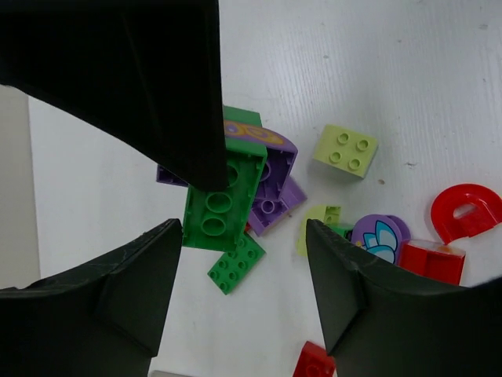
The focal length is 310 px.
Q1. Suppose the frame gets spun around a half turn. Would the red arch at <467, 210> then be to the right or left of the yellow-green brick at <346, 149>?
A1. left

Q2. Passing an item from the spot of the red arch at <467, 210> to the spot of the yellow-green brick at <346, 149>, which image direction does it move: left or right?
A2. left

Q3. If the photo were a map with north at the top, would the yellow-green brick at <346, 149> be north of the red arch at <467, 210>?
A3. yes

